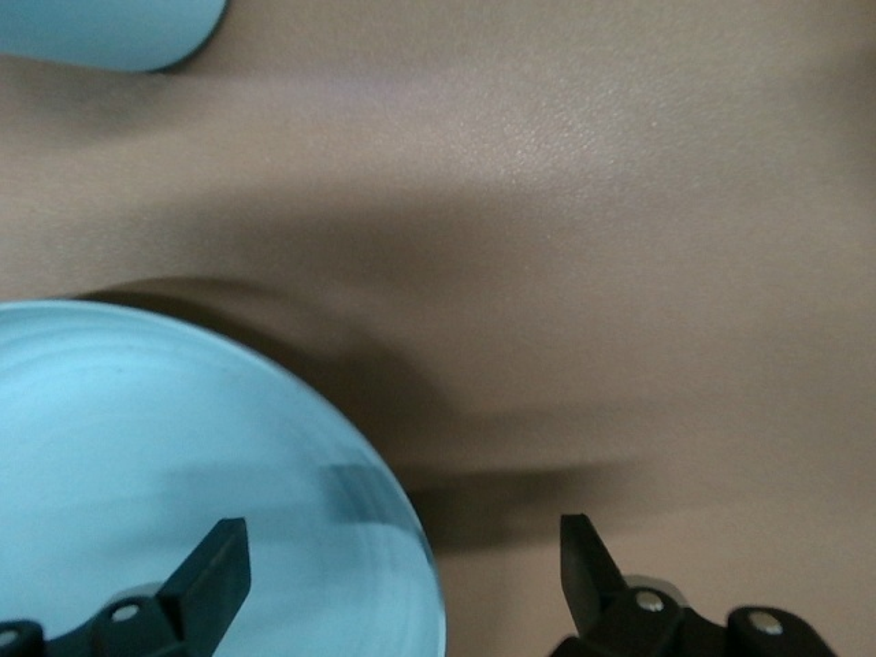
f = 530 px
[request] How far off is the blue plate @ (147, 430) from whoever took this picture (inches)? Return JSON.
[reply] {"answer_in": 6.5}
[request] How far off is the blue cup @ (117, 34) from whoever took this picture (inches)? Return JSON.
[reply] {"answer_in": 4.4}
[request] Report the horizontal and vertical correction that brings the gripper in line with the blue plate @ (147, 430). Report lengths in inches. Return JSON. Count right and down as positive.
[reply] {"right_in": -3.2, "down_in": -1.1}
